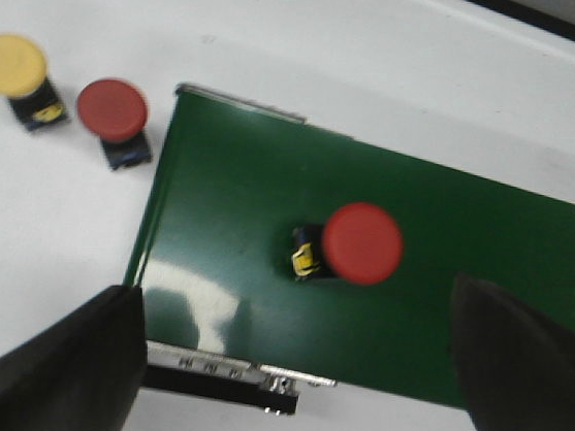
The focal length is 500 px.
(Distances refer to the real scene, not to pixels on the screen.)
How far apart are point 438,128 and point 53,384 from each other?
382 millimetres

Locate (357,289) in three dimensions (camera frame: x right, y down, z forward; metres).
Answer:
(0.042, 0.044, 0.304)

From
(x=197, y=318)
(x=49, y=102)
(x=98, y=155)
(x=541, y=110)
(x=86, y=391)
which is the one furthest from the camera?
(x=541, y=110)

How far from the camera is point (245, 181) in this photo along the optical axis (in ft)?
0.983

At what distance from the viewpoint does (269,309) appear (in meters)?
0.291

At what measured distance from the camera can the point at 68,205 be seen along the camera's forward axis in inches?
13.53

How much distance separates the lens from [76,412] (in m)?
0.081

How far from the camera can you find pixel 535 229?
335 millimetres

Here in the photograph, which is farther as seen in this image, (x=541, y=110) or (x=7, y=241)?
(x=541, y=110)

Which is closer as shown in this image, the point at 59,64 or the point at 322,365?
the point at 322,365

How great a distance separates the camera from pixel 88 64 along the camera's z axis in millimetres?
362

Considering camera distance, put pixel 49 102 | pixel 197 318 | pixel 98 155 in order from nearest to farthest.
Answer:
pixel 197 318 < pixel 49 102 < pixel 98 155

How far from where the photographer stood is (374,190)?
31.6 cm

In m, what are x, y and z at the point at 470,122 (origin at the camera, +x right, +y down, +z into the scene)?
(0.151, -0.077, 0.416)

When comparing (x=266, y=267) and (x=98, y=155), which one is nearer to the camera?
(x=266, y=267)

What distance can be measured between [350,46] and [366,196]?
15.4 centimetres

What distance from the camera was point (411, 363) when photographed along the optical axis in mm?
304

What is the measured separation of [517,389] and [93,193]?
1.034 ft

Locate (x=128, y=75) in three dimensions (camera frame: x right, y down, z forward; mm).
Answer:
(-114, -101, 365)

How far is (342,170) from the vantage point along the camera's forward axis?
1.029ft

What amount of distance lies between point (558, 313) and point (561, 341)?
0.935ft

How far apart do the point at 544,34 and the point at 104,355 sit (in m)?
0.480

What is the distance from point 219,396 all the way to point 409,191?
0.550 feet
